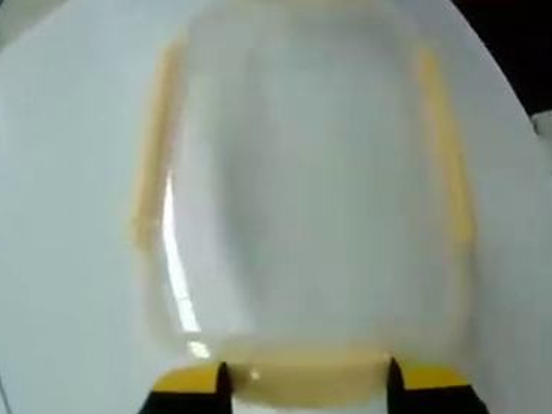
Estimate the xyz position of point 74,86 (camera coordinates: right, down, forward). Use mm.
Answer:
(-206, -121, 257)

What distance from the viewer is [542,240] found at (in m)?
0.17

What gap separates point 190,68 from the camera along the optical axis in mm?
238

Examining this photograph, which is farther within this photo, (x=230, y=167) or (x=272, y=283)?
(x=230, y=167)

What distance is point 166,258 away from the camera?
0.20 metres

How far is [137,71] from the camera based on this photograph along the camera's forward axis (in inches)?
9.69

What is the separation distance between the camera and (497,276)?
0.17m

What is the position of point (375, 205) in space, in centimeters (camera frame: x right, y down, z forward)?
(6.1, -0.1, 18.9)

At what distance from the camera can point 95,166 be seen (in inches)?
8.98

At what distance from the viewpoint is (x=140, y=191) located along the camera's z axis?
0.22 m

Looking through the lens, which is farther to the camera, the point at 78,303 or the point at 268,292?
the point at 78,303

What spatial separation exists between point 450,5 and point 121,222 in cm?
34.8

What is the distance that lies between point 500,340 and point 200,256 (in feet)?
0.67

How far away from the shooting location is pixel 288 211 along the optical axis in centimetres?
18.7

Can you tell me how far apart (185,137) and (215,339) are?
0.457 feet

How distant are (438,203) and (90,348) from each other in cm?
26.9
